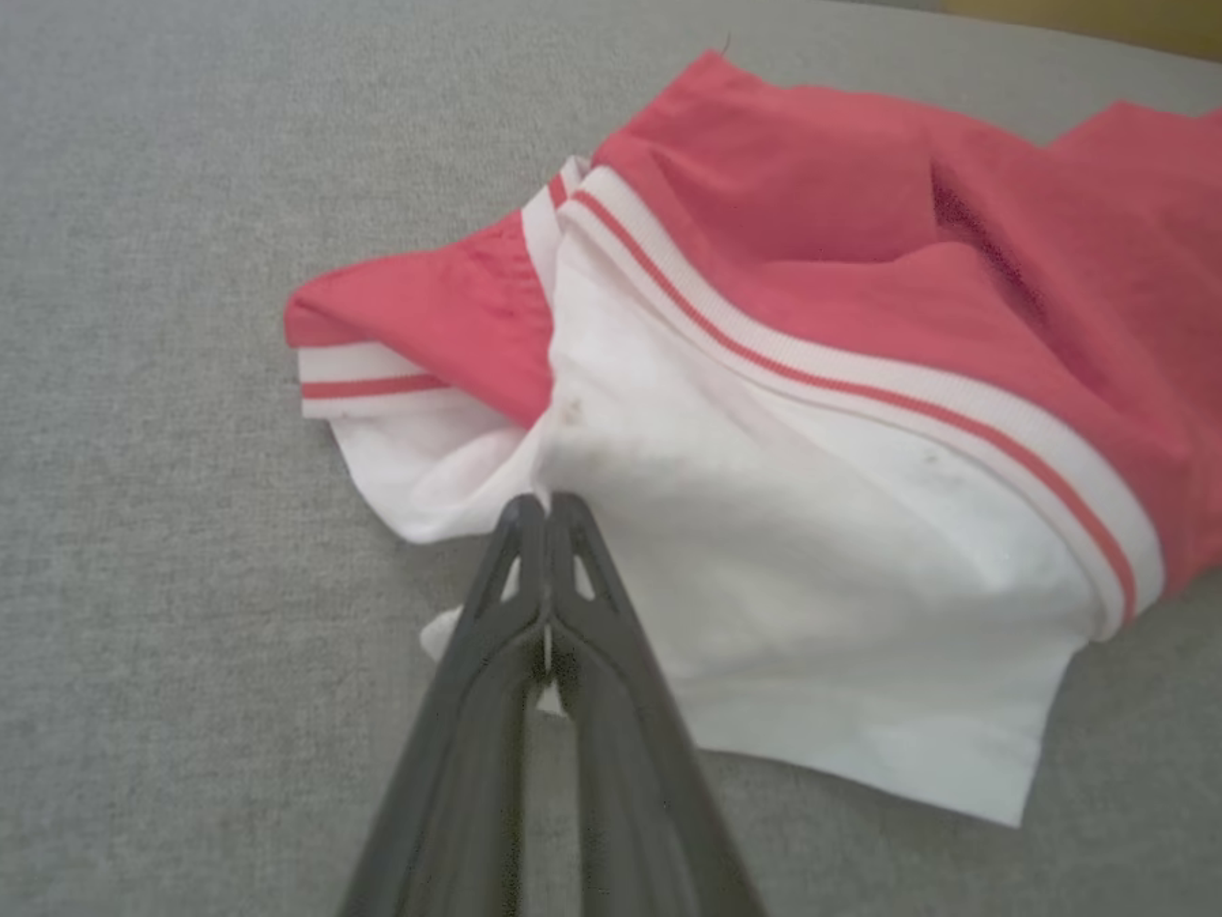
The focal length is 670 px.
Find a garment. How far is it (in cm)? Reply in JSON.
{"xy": [764, 535], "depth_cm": 11.3}
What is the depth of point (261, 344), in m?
0.162
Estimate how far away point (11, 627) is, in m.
0.124
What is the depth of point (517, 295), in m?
0.143
